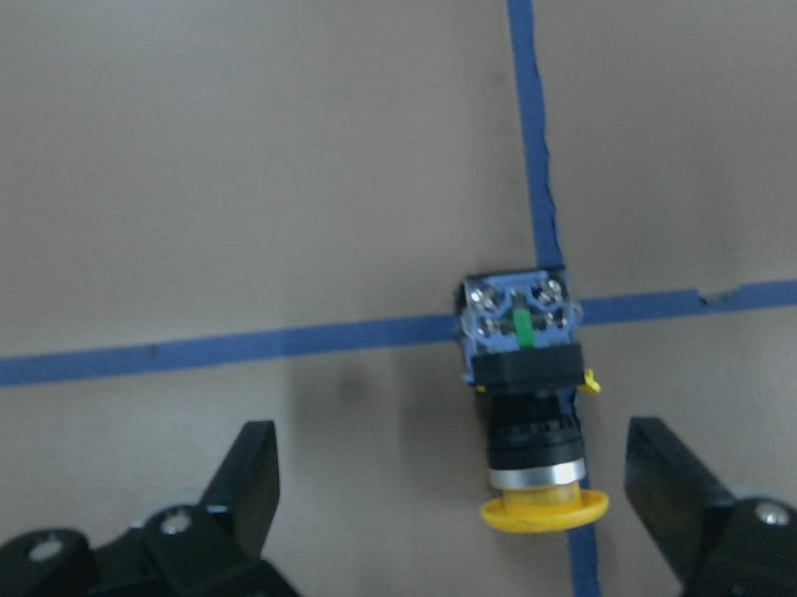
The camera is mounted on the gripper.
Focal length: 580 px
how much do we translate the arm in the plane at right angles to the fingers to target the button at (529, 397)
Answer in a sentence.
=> You point straight at the button at (529, 397) after moving 2.5 cm to the right and 0.5 cm up.
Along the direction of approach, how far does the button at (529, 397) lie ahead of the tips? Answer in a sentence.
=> Depth-wise, along the approach, the button at (529, 397) lies in front of the fingers by 1.8 cm.
